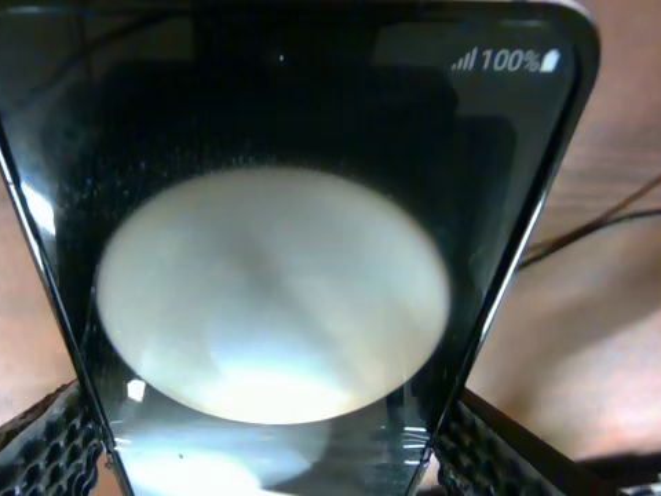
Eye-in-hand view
In the wrist view, the vertical jog that puts the tool tip in line with the phone at (x=278, y=159) is 5.7 centimetres up.
The off-center distance of the phone at (x=278, y=159) from the gripper centerline is 0.1 centimetres to the right.
